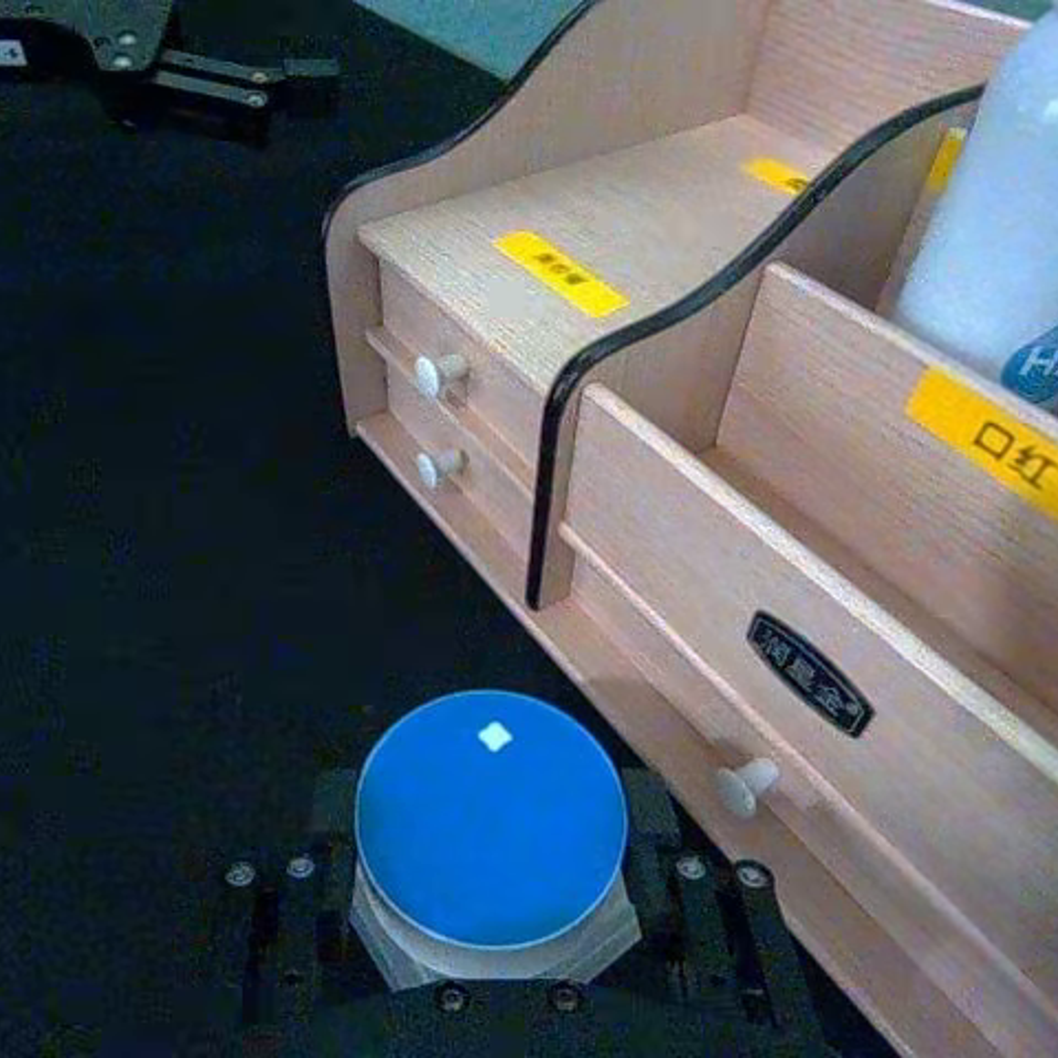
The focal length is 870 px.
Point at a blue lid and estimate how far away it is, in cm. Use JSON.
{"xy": [490, 803], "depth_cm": 15.3}
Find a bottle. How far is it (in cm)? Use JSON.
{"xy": [1039, 252], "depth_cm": 17.3}
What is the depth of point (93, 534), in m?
0.295
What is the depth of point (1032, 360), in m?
0.187
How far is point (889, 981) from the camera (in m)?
0.189
